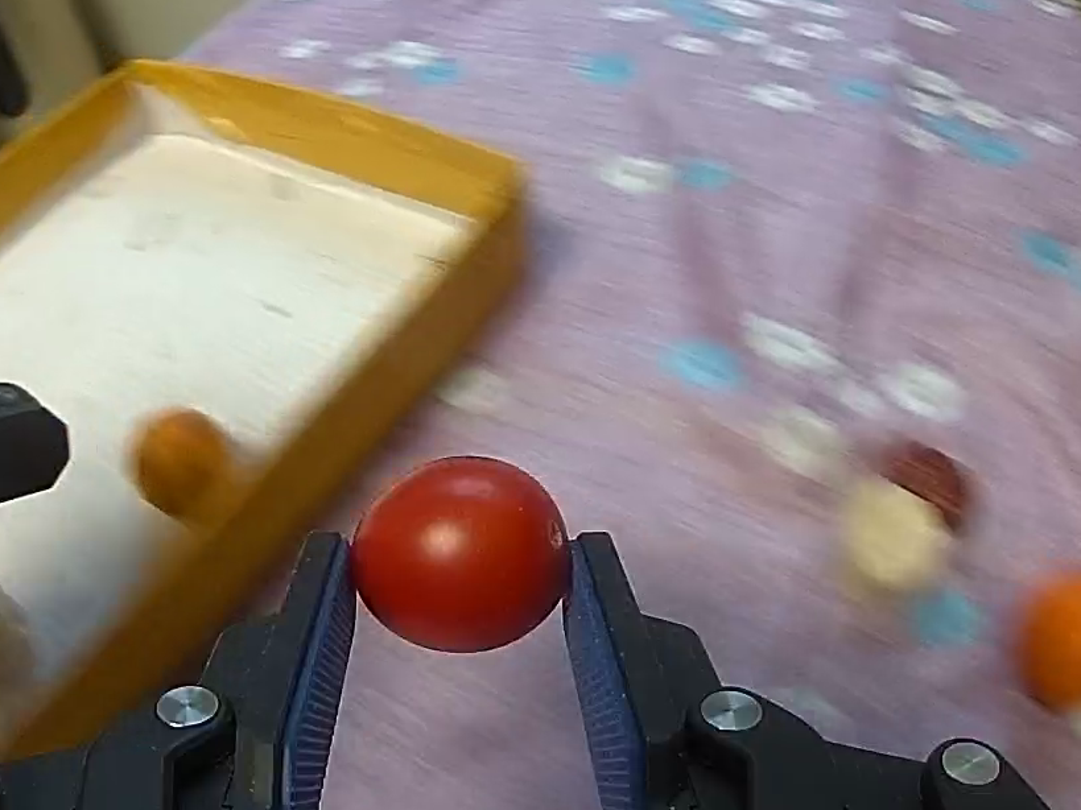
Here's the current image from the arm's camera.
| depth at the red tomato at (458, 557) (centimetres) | 10.7 |
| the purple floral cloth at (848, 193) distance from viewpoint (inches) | 10.9 |
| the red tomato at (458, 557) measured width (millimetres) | 31 |
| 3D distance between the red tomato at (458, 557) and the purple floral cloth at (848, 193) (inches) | 9.6 |
